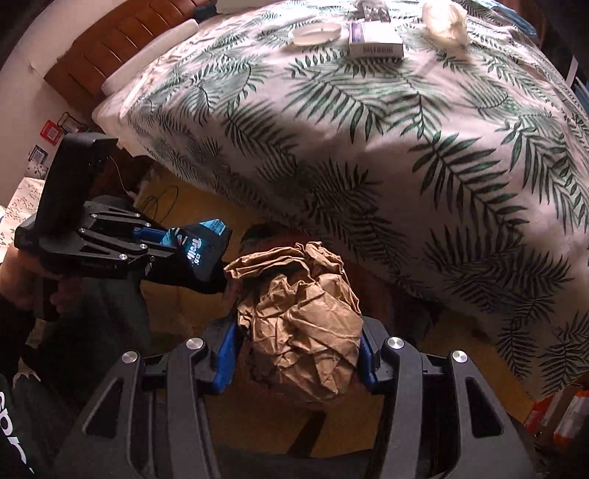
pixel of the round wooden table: not in this picture
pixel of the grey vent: grey vent not visible
